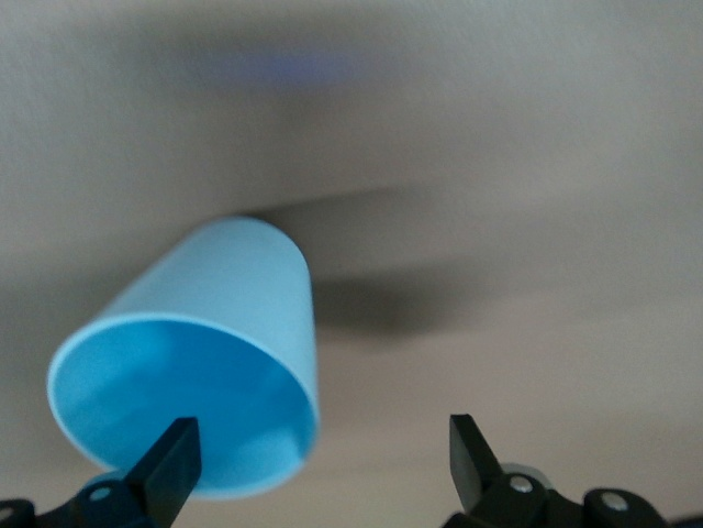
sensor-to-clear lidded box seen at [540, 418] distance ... Not in the image
the spot at [85, 155]/the spot at [452, 328] closer to camera ... The spot at [85, 155]
cup position in the image ... [198, 374]
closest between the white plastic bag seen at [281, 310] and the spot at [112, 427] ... No white plastic bag in view
